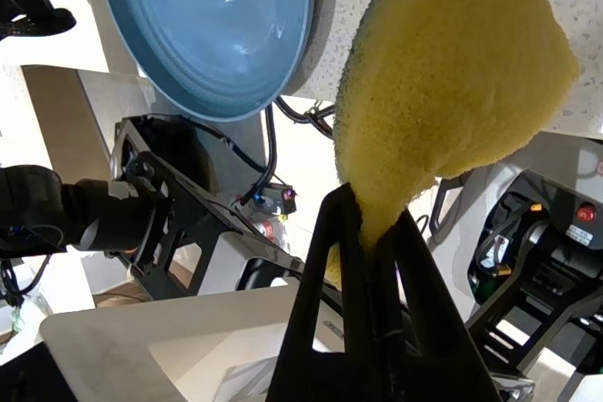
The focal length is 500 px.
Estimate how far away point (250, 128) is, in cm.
193.4
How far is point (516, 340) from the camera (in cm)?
87.9
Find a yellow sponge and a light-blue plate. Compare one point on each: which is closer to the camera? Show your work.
Yellow sponge: at (463, 64), depth ≈ 10.6 cm
Light-blue plate: at (209, 2), depth ≈ 38.5 cm
Compare the depths: 10.6 < 38.5
Answer: yellow sponge
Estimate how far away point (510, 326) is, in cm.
91.1
